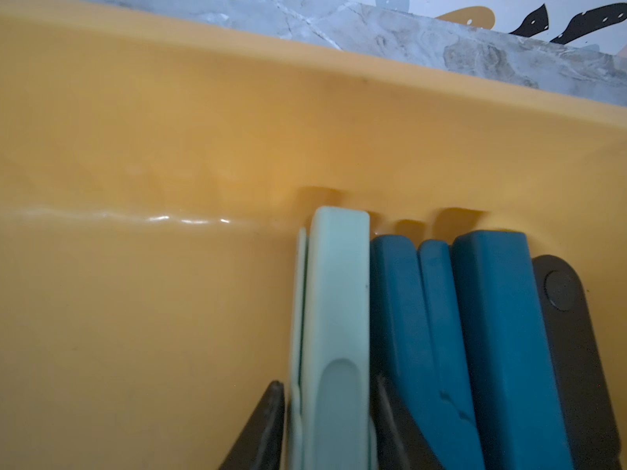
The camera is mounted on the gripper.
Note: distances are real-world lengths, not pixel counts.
The estimated distance from the point at x=597, y=375 to the point at x=434, y=48 is 19cm.
The estimated distance from the point at x=347, y=112 to the point at x=89, y=62 is 7cm.
The estimated distance from the point at x=128, y=286 to the point at x=185, y=289 is 2cm.
The photo places the point at x=597, y=375 at a depth of 9cm.
Between the point at x=434, y=48 and the point at x=128, y=453, the greater distance from the camera belongs to the point at x=434, y=48.
Measured from the camera, the point at x=347, y=112 is 8cm away.
